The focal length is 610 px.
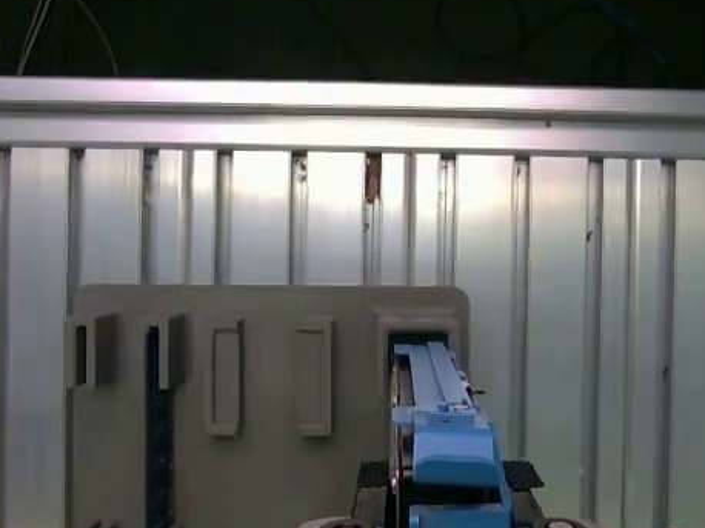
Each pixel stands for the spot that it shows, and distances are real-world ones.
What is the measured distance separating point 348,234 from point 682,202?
181mm

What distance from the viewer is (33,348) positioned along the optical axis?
0.343 m

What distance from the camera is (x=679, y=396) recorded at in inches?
12.43

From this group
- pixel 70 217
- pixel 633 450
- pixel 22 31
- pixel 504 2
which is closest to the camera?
pixel 633 450

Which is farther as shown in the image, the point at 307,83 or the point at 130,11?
the point at 130,11

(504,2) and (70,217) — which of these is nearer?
(70,217)

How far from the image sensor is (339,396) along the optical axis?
32.0cm

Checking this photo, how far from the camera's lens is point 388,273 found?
328mm

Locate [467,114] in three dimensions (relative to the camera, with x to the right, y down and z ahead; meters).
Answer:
(0.062, -0.081, 0.325)

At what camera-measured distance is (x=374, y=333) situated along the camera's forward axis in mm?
319

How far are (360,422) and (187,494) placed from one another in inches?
3.92

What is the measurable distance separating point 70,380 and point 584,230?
273 mm

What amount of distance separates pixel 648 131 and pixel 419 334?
16.7 cm

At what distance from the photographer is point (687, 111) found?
311 millimetres

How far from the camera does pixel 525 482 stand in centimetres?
14.6

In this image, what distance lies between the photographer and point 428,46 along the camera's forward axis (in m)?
1.130

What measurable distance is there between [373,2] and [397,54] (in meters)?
0.110

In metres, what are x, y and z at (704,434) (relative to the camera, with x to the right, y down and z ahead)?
(0.190, 0.093, 0.315)

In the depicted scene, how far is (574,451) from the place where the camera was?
0.322 metres

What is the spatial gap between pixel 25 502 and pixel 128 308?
0.122m

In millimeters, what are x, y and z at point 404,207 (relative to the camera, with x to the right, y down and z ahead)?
(28, -31, 328)

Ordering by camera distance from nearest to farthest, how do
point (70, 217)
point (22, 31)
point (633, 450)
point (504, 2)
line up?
1. point (633, 450)
2. point (70, 217)
3. point (504, 2)
4. point (22, 31)

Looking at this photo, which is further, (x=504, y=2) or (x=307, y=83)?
(x=504, y=2)
